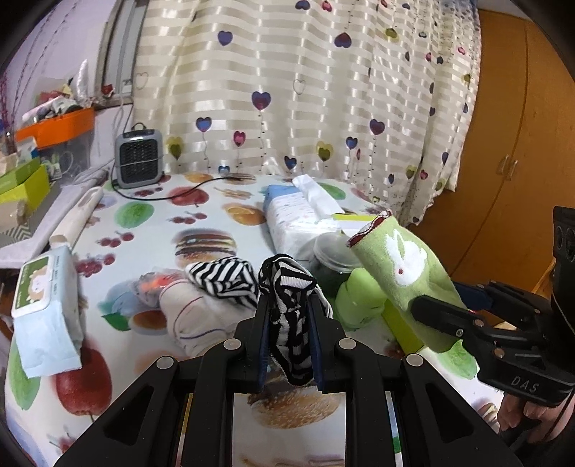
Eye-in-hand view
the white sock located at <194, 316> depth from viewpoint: 174 millimeters
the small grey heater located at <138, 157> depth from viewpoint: 387 millimeters
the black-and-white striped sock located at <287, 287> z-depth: 113 millimeters
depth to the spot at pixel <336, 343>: 78 millimeters
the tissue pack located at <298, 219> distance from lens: 298 millimeters
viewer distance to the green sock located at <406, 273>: 126 millimeters
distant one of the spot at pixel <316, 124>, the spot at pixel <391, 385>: the spot at pixel <316, 124>
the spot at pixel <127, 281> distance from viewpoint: 229 millimeters
